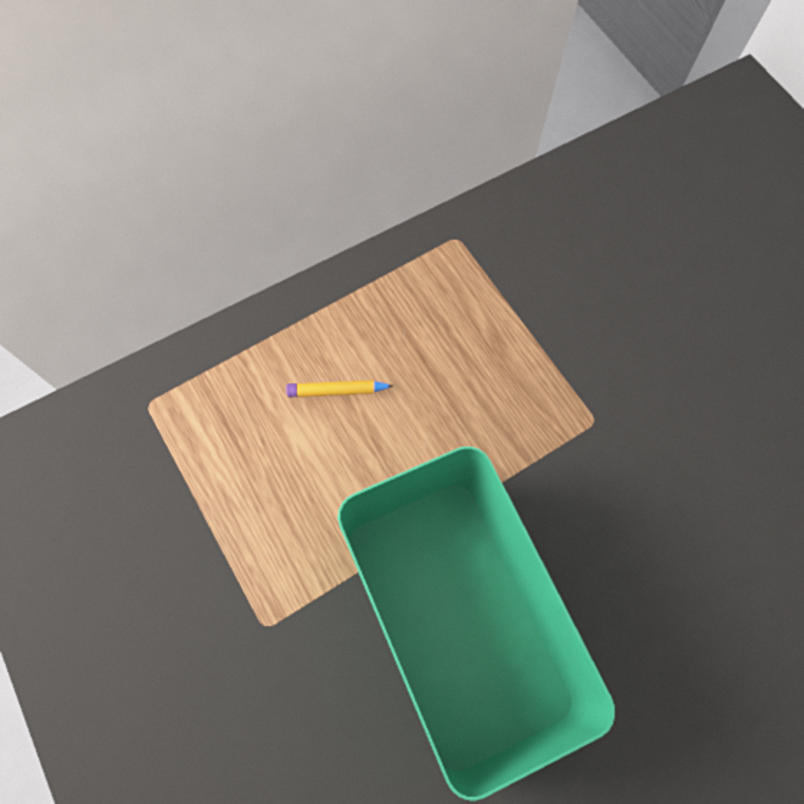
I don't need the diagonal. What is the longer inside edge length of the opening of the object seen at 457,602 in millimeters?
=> 244
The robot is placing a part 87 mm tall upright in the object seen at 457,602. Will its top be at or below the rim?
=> Yes.
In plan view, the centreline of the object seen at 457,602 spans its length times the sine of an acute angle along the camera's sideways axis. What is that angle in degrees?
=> 25
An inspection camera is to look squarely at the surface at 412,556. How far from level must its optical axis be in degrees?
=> 90
